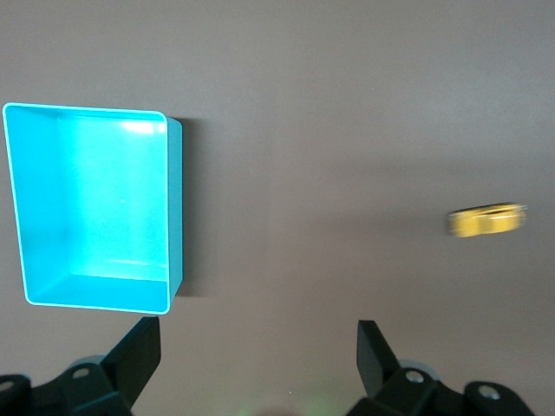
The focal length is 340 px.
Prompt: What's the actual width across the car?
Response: From the image, the width of the car is estimated at 0.053 meters.

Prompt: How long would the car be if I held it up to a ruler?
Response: Based on the photo, the length of the car is estimated at 0.139 meters.

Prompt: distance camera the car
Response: The car sits 0.587 meters from the camera.

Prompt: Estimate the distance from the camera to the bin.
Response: The camera is separated from the bin by 0.579 meters.

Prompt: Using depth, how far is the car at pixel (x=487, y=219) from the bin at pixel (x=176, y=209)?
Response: Straight-line distance, the car to the bin: 0.545 meters.

